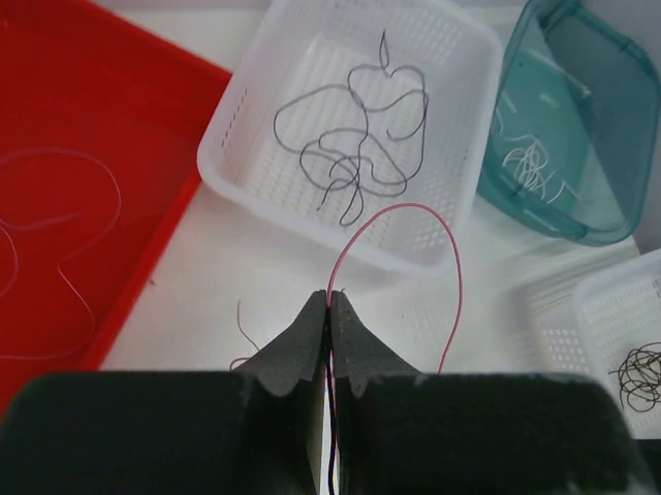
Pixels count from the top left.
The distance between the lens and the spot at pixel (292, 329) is 4.1 inches.
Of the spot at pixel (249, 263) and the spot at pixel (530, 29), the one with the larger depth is the spot at pixel (530, 29).
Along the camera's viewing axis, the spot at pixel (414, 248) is 18.0 inches out.
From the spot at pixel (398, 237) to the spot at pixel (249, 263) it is 7.2 inches.
